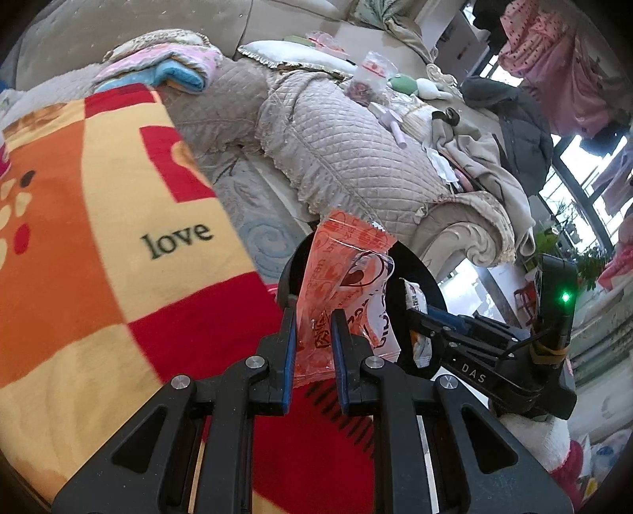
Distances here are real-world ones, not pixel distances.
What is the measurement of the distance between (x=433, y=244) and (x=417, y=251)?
0.201 ft

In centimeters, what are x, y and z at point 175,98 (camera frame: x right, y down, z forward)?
(-50.8, -59.0, 64.8)

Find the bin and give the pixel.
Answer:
[419,277]

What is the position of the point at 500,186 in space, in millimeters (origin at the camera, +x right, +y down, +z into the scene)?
(637, -245, 624)

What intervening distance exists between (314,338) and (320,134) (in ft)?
2.698

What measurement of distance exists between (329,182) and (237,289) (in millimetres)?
698

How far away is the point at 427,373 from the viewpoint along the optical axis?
19.5cm

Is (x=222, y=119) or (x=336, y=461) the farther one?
(x=222, y=119)

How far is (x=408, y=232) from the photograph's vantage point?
64.5 centimetres

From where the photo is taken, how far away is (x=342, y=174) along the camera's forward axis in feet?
2.458

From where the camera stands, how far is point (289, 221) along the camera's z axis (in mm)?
935

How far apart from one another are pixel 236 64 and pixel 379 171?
83.7 cm

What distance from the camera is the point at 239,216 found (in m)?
0.853

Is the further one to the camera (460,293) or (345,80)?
(345,80)

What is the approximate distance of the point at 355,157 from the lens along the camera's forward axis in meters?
0.706

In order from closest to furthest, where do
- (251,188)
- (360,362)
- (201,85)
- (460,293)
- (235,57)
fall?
1. (360,362)
2. (201,85)
3. (460,293)
4. (251,188)
5. (235,57)

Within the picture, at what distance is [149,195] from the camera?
0.580 feet

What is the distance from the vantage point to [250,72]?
32.72 inches
